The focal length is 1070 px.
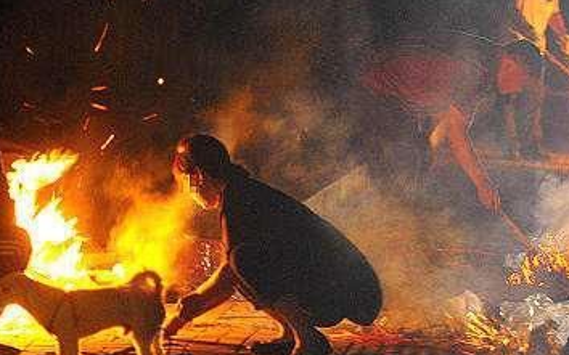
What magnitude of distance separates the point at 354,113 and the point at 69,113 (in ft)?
10.7

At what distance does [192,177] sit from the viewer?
999 centimetres

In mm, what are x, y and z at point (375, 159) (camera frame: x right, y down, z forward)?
(1080, -210, 12657)

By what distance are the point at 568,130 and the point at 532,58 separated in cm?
177

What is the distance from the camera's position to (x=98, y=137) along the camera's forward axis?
40.0ft

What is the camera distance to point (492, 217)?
1288 centimetres

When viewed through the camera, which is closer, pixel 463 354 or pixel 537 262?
pixel 463 354

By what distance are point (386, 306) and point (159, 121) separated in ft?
11.0

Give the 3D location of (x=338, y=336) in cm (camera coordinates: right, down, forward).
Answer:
(55, 163, 1084)

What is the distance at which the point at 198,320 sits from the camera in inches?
445

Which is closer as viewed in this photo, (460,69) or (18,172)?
(18,172)

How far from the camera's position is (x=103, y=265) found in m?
11.4

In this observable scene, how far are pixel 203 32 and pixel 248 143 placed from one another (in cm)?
136

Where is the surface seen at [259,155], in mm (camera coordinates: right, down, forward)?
(-289, -261, 12401)

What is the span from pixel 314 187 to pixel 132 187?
2.13 meters

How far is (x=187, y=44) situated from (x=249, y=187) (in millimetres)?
2909

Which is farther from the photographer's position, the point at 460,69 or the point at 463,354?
the point at 460,69

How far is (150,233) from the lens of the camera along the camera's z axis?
466 inches

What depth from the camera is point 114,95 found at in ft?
40.2

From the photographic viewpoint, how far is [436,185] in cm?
1279

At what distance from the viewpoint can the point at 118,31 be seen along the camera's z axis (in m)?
12.2
